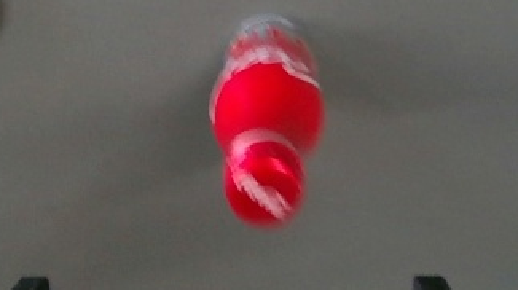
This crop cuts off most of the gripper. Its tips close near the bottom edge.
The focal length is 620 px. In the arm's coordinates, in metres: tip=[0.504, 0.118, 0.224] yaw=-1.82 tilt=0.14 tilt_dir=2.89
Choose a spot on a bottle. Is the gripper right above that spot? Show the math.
Bottle: at (265, 99)
Going straight down, the gripper lands at: (236, 186)
Offset right in the image ≈ 0.011 m
Offset up in the image ≈ 0.017 m
Image right, in the arm's axes = (cos(yaw), sin(yaw)) = (cos(-1.82), sin(-1.82)) = (-0.247, -0.969)
Image up, in the arm's axes = (-sin(yaw), cos(yaw)) = (0.969, -0.247)
Move = offset right × image right + offset up × image up = 0.011 × (-0.247, -0.969) + 0.017 × (0.969, -0.247) = (0.014, -0.015) m
Target = tip + move = (0.504, 0.118) + (0.014, -0.015) = (0.518, 0.103) m
Length of the move = √(0.014² + (-0.015)²) = 0.021 m
Lined up (within 0.02 m)? 0.021 ≥ 0.02, so no
